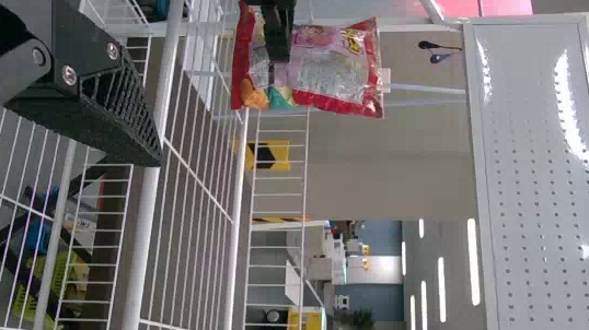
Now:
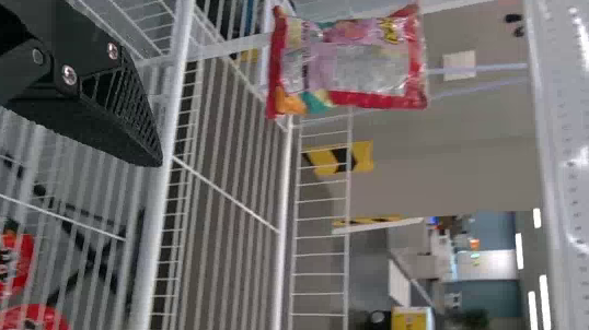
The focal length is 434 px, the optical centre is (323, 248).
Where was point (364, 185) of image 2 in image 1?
[282, 185]
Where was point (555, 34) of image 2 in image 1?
[489, 69]
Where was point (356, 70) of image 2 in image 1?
[320, 74]
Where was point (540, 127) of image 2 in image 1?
[475, 147]
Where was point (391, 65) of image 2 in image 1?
[353, 73]
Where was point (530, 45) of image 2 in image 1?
[469, 75]
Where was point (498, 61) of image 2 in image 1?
[410, 82]
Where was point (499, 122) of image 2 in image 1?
[409, 138]
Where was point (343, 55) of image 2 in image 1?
[309, 58]
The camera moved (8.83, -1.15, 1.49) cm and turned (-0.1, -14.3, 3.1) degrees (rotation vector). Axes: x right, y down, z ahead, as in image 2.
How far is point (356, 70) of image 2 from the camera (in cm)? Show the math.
Match in image 1: (320, 74)
Lens distortion: small
With the camera's turn undone = (320, 74) rotated by (0.1, 14.3, -3.1) degrees = (421, 66)
Disparity in x = 421 − 356 = 65 px
Pixels from centre = 421 − 323 = 98 px
Depth = (focal length × move right − pixels from centre × move ahead) ÷ disparity = (434 × 8.83 − 98 × 1.49) ÷ 65 = (3832.22 − 146.02) ÷ 65 = 3686.2 ÷ 65 = 56.7 cm
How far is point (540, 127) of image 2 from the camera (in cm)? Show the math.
Match in image 1: (475, 147)
Lens distortion: small
With the camera's turn undone = (475, 147) rotated by (0.1, 14.3, -3.1) degrees = (605, 121)
Disparity in x = 605 − 540 = 65 px
Pixels from centre = 605 − 323 = 282 px
Depth = (focal length × move right − pixels from centre × move ahead) ÷ disparity = (434 × 8.83 − 282 × 1.49) ÷ 65 = (3832.22 − 420.18) ÷ 65 = 3412.04 ÷ 65 = 52.5 cm
